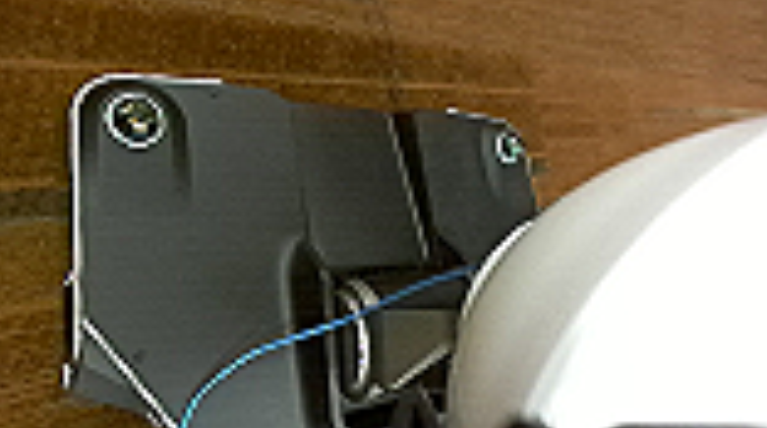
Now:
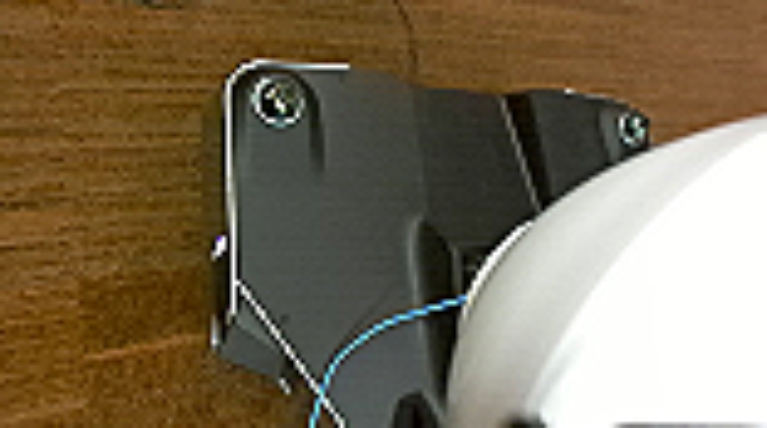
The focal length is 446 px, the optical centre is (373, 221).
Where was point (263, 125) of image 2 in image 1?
[116, 145]
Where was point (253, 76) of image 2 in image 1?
[105, 91]
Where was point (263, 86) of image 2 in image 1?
[116, 103]
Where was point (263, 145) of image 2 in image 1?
[117, 167]
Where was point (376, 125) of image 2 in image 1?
[249, 145]
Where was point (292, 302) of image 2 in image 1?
[147, 338]
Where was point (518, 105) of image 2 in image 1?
[403, 124]
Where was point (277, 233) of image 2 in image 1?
[132, 264]
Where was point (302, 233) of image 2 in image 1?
[161, 263]
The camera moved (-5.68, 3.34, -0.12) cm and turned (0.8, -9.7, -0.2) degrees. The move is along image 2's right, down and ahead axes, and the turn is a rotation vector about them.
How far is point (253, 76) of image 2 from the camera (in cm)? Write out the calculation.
Same point in image 1: (105, 91)
Lens distortion: small
Corrected for the turn = (105, 91) rotated by (-0.8, 9.7, 0.2) degrees = (200, 107)
Parallax in x = 200 - 253 = -53 px
Pixels from centre = 200 - 373 = -173 px
Depth = (focal length * move right - pixels from centre * move ahead) / parallax = (446 * (-5.68) - (-173) * (-0.12)) / (-53) = (-2533.28 - 20.76) / (-53) = -2554.04 / (-53) = 48.2 cm
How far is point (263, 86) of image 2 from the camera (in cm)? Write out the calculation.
Same point in image 1: (116, 103)
Lens distortion: small
Corrected for the turn = (116, 103) rotated by (-0.8, 9.7, 0.2) degrees = (209, 118)
Parallax in x = 209 - 263 = -54 px
Pixels from centre = 209 - 373 = -164 px
Depth = (focal length * move right - pixels from centre * move ahead) / parallax = (446 * (-5.68) - (-164) * (-0.12)) / (-54) = (-2533.28 - 19.68) / (-54) = -2552.96 / (-54) = 47.3 cm
